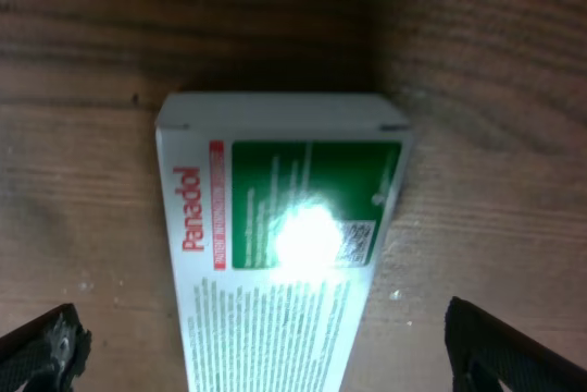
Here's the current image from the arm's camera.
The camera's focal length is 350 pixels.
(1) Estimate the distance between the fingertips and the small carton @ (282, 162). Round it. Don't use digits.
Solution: five centimetres
